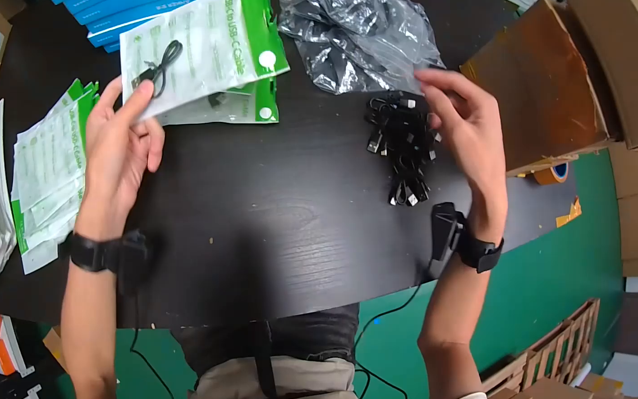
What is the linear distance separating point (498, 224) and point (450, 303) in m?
0.122

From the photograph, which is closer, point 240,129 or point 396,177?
point 240,129

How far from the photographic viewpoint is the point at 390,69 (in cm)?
36.8

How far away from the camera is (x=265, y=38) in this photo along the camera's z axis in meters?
0.216

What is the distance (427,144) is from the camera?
0.390 metres

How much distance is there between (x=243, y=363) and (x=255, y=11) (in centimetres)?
48.3

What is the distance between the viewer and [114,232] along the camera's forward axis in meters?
0.212

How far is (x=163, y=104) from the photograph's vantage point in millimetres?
225

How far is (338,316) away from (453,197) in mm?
293

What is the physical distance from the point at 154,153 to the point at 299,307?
9.78 inches

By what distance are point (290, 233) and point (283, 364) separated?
8.92 inches

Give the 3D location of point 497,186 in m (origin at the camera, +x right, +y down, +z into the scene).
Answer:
(0.174, -0.012, 0.231)

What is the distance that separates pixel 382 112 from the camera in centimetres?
38.2

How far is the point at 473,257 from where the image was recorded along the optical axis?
10.38 inches

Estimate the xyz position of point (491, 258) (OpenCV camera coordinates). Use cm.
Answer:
(18.7, 6.4, 25.6)

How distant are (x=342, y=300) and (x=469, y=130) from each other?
0.250m

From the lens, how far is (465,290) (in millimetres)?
291

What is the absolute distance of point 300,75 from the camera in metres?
0.370

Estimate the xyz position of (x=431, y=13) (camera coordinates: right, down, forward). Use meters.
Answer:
(1.133, -1.755, 2.085)
